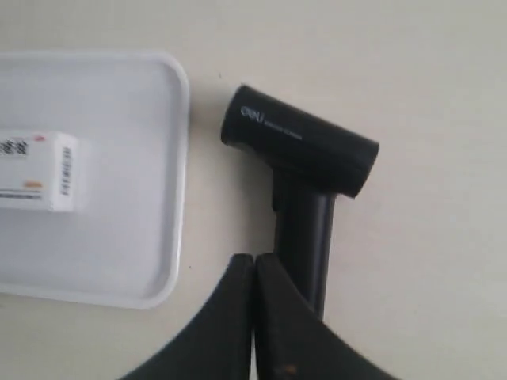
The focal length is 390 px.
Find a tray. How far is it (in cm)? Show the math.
Position in the image: (109, 252)
Edge pixels: (94, 52), (94, 303)
Apparent span = 303 - 52 = 251 px
Physical span ≈ 20.7 cm
Depth = focal length · physical span / apparent span = 390 · 20.7 / 251 = 32.2 cm
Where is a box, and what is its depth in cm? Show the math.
Position in the image: (37, 160)
Edge pixels: (36, 210), (39, 132)
Apparent span = √((39 - 36)² + (210 - 132)²) = 78 px
Physical span ≈ 6.1 cm
Depth = focal length · physical span / apparent span = 390 · 6.1 / 78 = 30.5 cm
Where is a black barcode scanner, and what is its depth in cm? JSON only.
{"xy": [319, 160], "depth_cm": 23.3}
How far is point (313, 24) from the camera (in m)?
0.300
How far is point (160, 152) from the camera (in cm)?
31.8
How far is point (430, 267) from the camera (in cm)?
27.7
